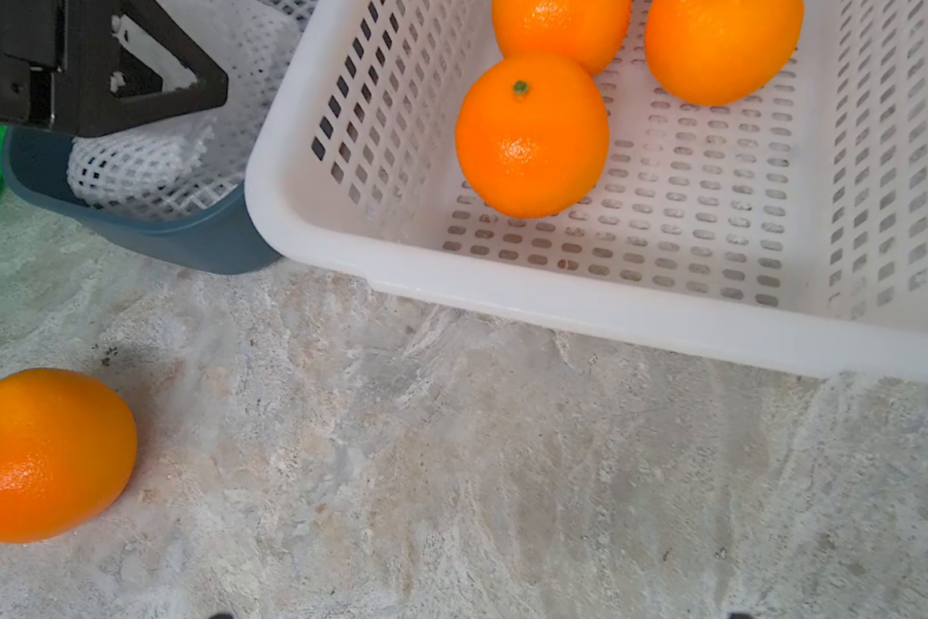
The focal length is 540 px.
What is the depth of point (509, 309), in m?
0.173
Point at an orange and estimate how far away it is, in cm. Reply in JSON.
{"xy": [38, 459], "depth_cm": 23.9}
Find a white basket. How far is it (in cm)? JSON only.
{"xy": [862, 222], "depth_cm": 24.0}
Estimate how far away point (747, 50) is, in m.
0.262
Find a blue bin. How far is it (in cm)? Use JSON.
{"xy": [214, 242], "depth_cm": 27.7}
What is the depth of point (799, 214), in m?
0.273
